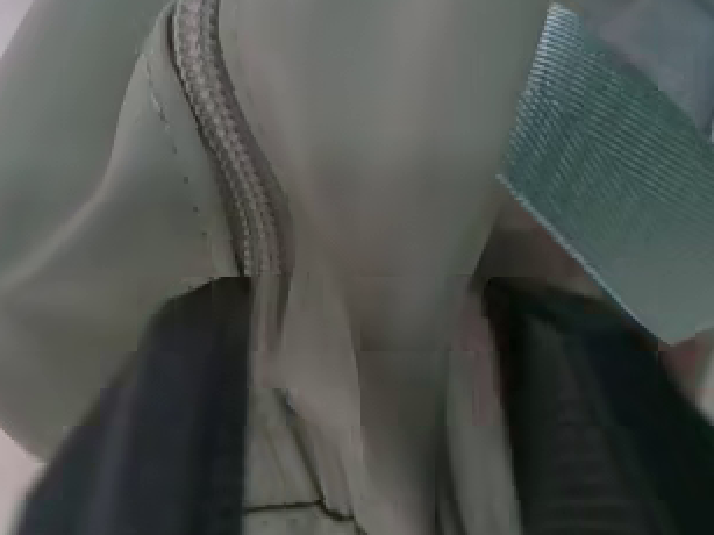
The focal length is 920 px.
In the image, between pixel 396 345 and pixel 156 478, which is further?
pixel 396 345

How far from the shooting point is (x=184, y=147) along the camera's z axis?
95 mm

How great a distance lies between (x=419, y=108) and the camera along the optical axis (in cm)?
8.5

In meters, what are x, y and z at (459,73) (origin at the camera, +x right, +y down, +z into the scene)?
(0.009, -0.018, 0.084)

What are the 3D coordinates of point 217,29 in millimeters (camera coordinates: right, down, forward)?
(-15, -26, 97)

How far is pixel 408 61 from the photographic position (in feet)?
0.28

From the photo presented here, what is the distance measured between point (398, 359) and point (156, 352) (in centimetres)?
2.5

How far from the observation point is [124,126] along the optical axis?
9.6 centimetres

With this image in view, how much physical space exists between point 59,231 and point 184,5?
32mm

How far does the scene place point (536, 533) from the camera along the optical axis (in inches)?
3.40

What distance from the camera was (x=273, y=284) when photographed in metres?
0.10

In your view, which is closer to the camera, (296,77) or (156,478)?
(156,478)

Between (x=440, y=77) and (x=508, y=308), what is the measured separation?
0.02m

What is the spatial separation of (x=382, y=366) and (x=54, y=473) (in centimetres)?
3.5

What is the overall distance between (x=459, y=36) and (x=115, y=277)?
0.156 feet

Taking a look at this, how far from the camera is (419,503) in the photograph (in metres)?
0.10

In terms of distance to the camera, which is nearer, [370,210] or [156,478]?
[156,478]

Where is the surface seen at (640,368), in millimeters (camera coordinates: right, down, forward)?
(24, 9, 80)

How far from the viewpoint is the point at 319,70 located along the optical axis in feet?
0.30

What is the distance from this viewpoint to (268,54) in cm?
9.4
